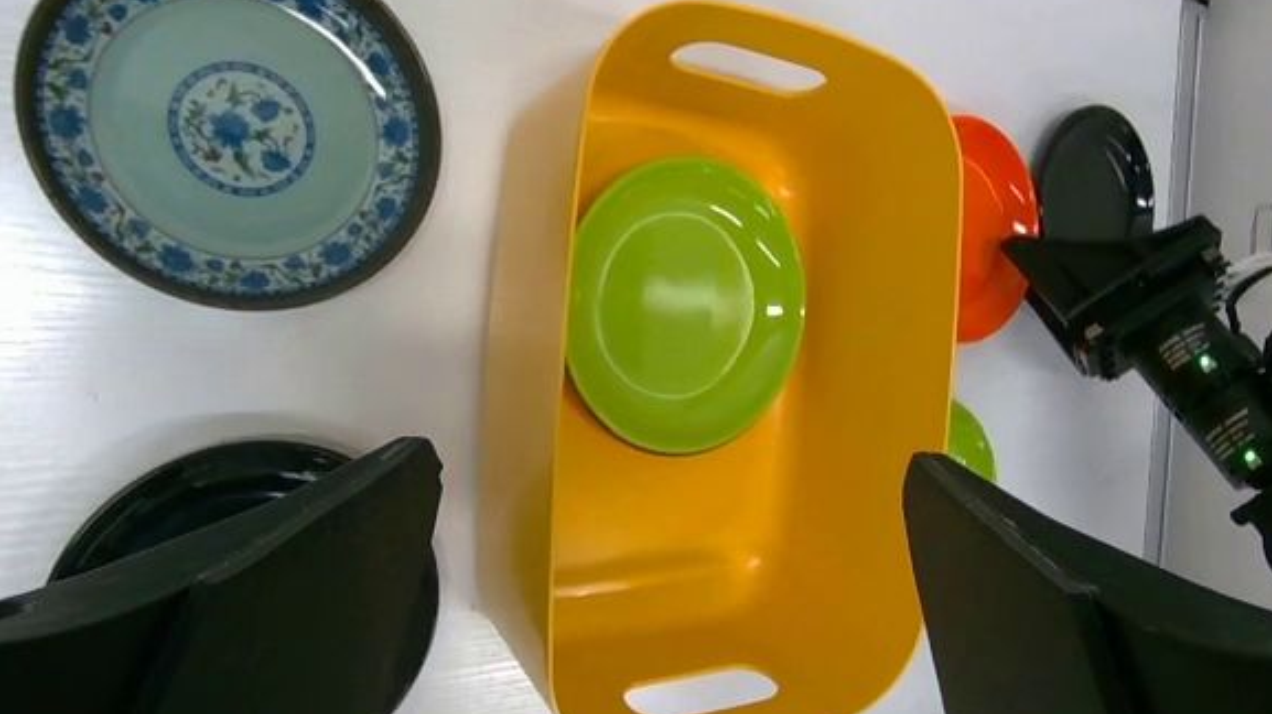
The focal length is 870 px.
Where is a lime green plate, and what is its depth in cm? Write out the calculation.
Pixel: (684, 300)
Endpoints: (674, 455), (699, 157)
Size in the image = sqrt((699 - 674)**2 + (455 - 157)**2) = 299 px
Real size ~ 15.1 cm
Distance = focal length * real size / size in the image = 870 * 15.1 / 299 = 43.9 cm
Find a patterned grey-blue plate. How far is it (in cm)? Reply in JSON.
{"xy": [228, 113], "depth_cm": 34.8}
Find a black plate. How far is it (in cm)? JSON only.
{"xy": [206, 492], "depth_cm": 34.3}
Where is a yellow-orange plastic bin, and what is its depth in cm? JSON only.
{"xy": [746, 543], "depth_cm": 51.0}
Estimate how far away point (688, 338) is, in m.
0.452
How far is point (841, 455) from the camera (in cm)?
48.8
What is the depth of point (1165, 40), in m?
0.718
